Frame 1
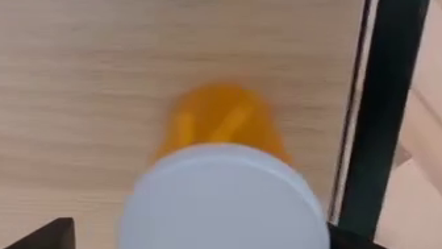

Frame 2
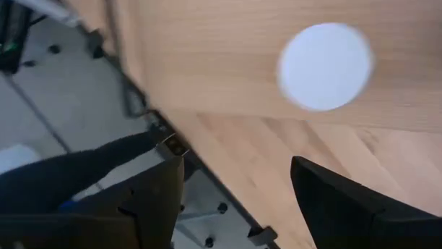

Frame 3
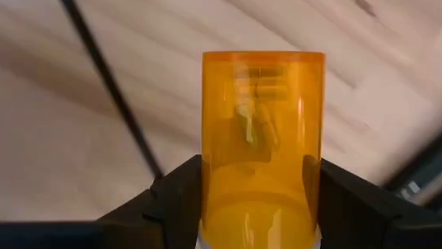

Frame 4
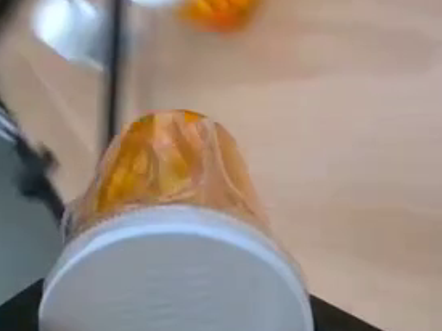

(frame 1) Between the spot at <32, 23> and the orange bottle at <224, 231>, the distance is 9.9cm.
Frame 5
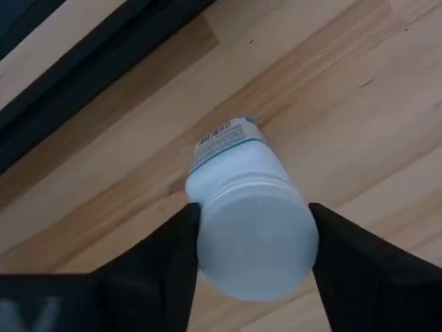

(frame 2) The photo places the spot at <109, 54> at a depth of 45.2cm.
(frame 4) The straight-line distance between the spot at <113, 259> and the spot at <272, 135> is 18.9cm.
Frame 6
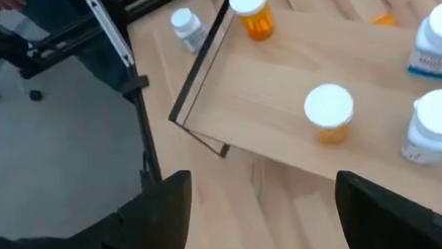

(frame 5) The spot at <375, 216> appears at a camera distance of 17.8cm.
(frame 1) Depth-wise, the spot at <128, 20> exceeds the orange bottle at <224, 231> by 5.4cm.
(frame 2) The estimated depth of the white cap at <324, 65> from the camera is 11.9cm.
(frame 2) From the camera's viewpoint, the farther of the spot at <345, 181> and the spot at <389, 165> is the spot at <389, 165>.
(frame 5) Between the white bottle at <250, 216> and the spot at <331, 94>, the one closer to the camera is the white bottle at <250, 216>.
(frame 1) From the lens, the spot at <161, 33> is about 14.1cm away.
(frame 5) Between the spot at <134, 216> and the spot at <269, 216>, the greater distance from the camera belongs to the spot at <134, 216>.
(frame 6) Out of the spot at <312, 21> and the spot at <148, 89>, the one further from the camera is the spot at <148, 89>.
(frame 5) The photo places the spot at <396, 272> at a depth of 6.0cm.
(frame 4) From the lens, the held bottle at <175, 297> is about 7.8cm away.
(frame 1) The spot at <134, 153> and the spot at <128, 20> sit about 4.7cm from each other.
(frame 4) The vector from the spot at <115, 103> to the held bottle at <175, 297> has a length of 19.9cm.
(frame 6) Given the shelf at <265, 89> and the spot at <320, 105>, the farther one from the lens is the shelf at <265, 89>.
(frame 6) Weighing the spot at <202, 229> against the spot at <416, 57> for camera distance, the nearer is the spot at <416, 57>.
